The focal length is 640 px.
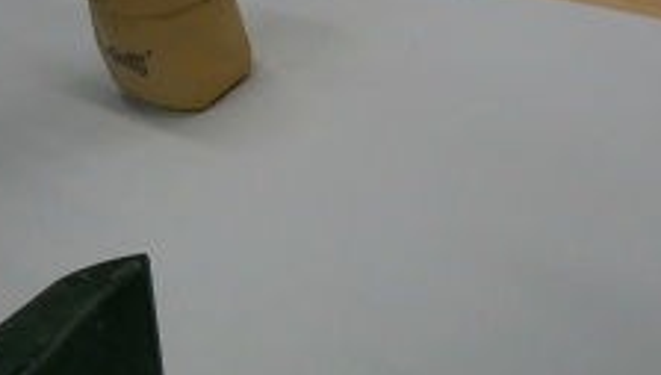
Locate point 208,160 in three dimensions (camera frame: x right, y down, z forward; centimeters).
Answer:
(-6.1, -1.3, 33.3)

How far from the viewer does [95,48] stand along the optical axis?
448 mm

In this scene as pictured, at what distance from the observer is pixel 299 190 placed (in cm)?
30.4

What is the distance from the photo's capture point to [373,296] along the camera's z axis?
0.25 metres

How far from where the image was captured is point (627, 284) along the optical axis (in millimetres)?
232

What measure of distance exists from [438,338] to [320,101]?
17.1 cm

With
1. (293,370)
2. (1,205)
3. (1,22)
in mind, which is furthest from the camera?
(1,22)

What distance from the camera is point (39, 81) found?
0.42m

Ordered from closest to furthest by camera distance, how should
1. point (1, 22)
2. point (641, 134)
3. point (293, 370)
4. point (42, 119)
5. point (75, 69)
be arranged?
point (293, 370)
point (641, 134)
point (42, 119)
point (75, 69)
point (1, 22)

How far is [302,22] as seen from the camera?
1.426 ft

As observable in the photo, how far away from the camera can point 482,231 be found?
10.42 inches

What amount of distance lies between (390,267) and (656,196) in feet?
0.39

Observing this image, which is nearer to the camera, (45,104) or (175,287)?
(175,287)

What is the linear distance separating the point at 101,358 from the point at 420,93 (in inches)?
11.51

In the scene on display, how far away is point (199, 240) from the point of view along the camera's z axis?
0.29 metres

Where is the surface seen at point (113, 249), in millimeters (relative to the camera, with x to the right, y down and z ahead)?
(-95, 28, 293)

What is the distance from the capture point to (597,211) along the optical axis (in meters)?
0.26

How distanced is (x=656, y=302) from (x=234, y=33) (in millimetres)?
255

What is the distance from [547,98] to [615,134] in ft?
0.14

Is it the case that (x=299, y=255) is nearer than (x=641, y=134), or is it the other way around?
(x=299, y=255)

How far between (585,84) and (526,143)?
0.06 m

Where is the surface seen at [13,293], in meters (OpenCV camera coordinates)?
(-0.134, 0.046, 0.282)

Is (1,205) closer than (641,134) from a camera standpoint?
No
